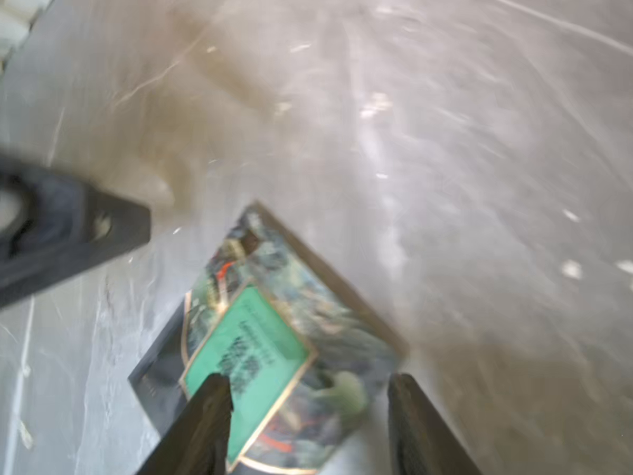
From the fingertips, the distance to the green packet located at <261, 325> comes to 0.047 metres.
